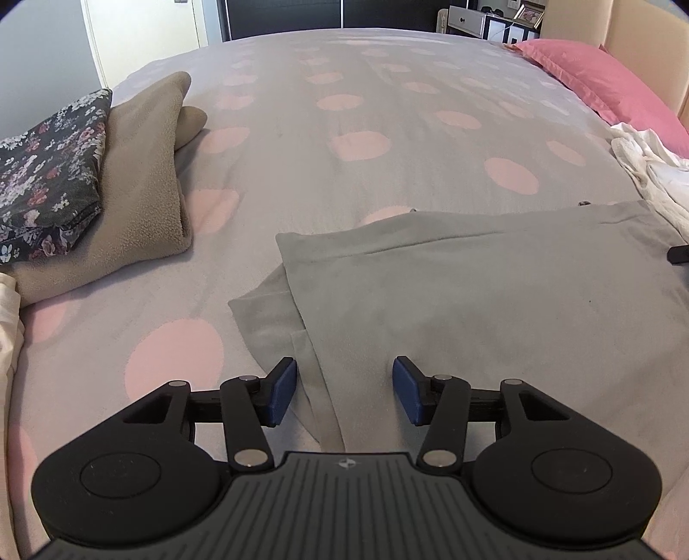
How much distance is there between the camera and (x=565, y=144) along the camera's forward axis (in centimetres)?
41.9

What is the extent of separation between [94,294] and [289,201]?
0.20 m

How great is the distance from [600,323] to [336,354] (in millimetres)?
213

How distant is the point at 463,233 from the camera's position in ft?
0.80

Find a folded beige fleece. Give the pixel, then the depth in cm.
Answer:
(142, 194), 21.2 cm

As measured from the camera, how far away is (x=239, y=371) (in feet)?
0.61

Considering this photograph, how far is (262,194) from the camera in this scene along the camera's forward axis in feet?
0.96

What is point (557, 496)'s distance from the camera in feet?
0.13

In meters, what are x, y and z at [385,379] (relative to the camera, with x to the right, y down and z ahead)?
(0.021, 0.051, 0.172)

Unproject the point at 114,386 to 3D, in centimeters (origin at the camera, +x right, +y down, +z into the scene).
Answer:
(-16.2, 6.9, 17.2)

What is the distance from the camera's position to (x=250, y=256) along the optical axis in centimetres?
24.2

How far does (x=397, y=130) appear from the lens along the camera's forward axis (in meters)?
0.38

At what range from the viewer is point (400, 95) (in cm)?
47.6

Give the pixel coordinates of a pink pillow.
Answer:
(603, 78)

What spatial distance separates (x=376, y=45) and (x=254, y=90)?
1.765ft

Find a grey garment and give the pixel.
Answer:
(474, 293)

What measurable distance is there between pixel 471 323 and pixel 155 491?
7.58 inches

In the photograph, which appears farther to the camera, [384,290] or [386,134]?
[386,134]

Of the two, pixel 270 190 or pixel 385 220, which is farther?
pixel 270 190

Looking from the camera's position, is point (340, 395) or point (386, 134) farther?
point (386, 134)
